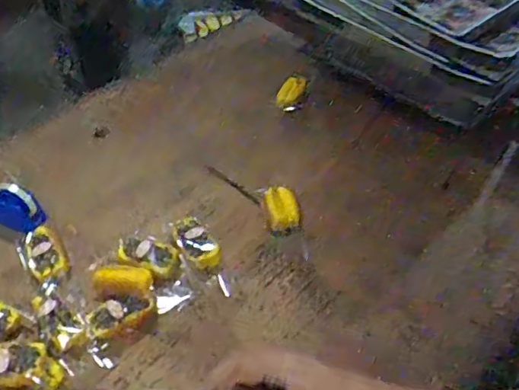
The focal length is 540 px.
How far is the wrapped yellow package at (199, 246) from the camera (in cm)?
113.1
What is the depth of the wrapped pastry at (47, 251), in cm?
110.5
